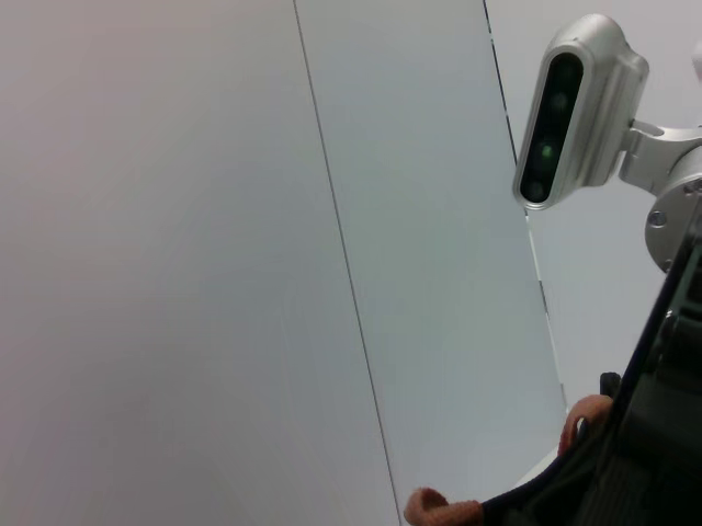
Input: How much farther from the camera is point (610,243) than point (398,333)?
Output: 20.8 centimeters
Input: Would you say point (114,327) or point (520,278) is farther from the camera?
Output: point (520,278)
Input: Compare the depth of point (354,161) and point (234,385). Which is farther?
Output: point (354,161)
